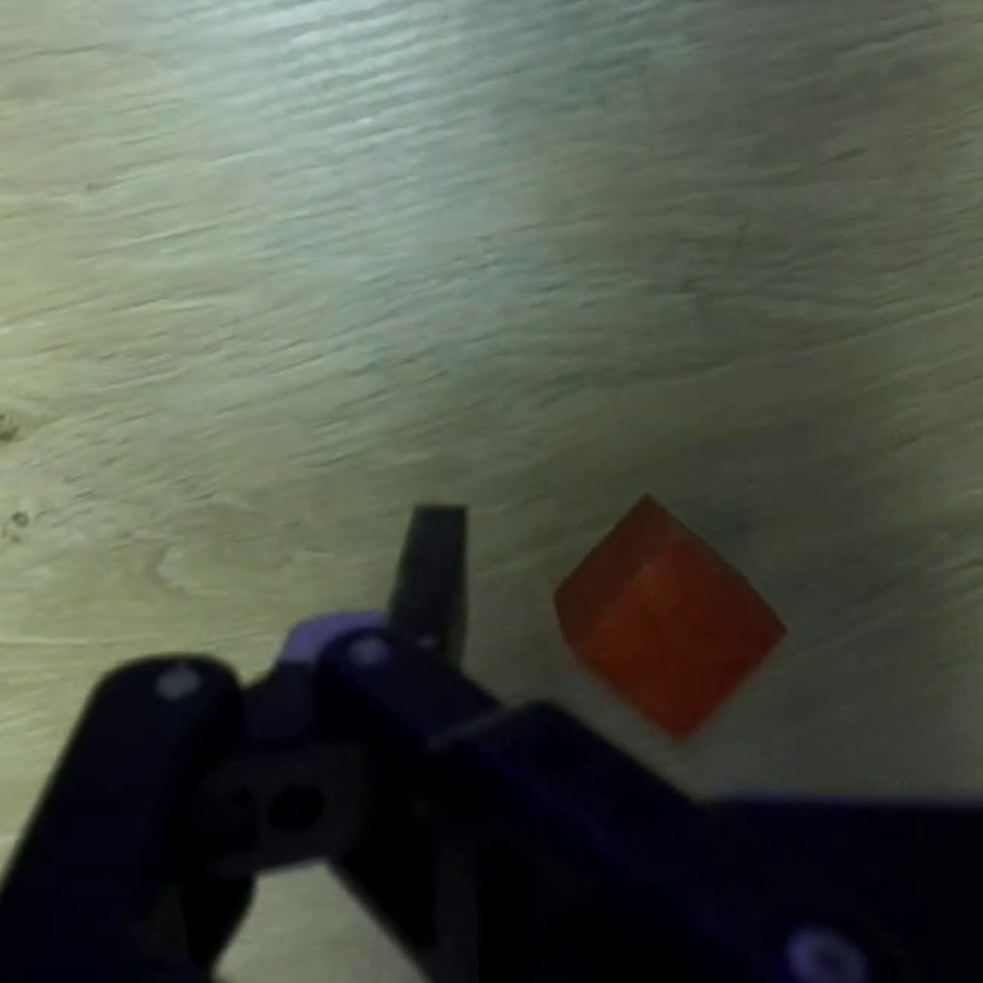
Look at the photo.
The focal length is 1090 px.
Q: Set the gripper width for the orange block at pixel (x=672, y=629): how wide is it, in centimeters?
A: approx. 5.0 centimetres
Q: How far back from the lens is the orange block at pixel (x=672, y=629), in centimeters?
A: approx. 25.9 centimetres
